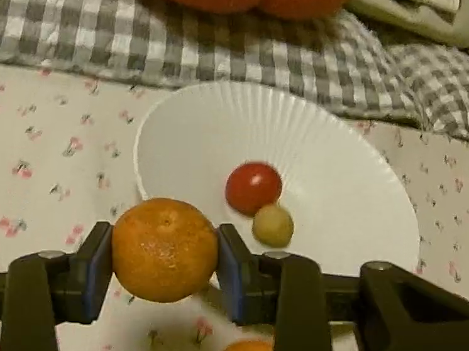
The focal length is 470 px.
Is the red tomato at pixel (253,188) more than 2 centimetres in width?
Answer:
yes
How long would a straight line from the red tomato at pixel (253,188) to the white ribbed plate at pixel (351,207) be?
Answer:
about 8.9 centimetres
